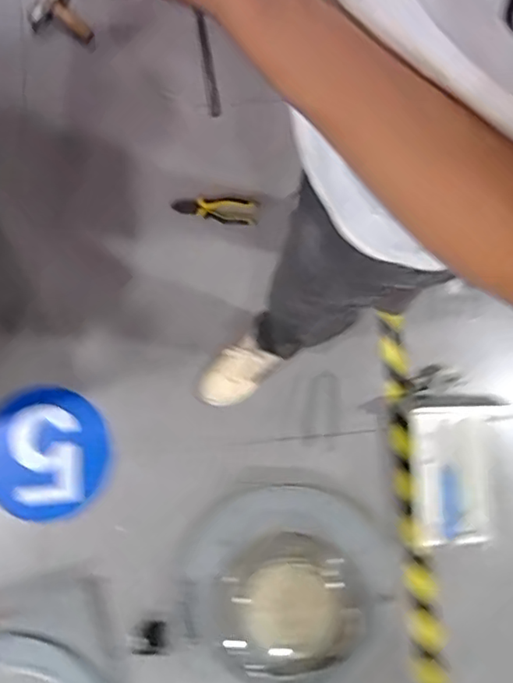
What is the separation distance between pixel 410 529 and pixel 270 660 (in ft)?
1.244

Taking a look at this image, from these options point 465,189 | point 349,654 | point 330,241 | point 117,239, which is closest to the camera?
point 465,189

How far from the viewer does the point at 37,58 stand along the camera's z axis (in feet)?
4.514

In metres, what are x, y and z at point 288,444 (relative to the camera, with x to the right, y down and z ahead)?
(0.070, 0.222, 1.271)

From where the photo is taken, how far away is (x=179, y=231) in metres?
1.329

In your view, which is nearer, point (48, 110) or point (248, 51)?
point (248, 51)

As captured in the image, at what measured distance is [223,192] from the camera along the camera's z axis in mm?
1346

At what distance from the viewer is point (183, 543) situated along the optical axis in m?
1.200

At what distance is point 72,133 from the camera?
1375 millimetres

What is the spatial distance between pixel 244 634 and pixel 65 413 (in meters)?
0.577

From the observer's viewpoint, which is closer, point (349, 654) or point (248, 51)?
point (248, 51)

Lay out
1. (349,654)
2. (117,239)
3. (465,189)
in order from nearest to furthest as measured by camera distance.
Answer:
(465,189), (349,654), (117,239)

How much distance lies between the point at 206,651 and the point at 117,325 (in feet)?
2.249

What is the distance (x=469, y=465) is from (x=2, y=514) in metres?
0.972

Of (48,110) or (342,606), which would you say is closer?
(342,606)

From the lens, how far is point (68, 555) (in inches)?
46.24

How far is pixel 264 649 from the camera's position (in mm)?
1165

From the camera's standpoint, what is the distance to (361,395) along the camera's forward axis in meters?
1.291

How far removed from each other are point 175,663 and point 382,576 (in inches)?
17.49

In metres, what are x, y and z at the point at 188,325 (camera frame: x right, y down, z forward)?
(-0.154, -0.036, 1.309)

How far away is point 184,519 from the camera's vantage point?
3.987 feet

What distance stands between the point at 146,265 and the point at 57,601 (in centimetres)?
71.2

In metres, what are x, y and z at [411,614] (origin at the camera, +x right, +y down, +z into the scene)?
(0.310, 0.547, 1.191)
